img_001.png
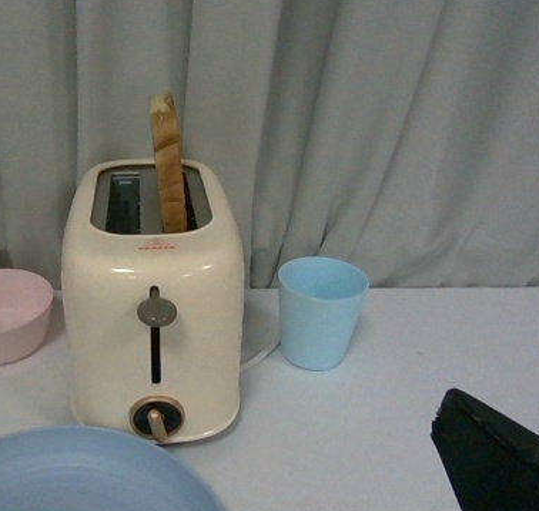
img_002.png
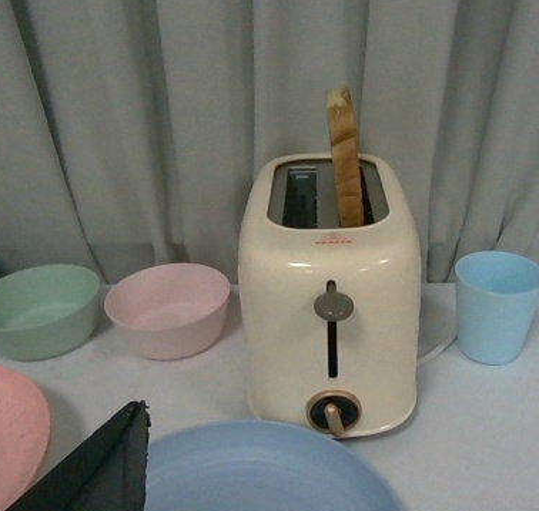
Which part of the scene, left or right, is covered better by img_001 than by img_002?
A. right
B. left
A
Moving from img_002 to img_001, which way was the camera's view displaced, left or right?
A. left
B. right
B
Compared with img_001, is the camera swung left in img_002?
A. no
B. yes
B
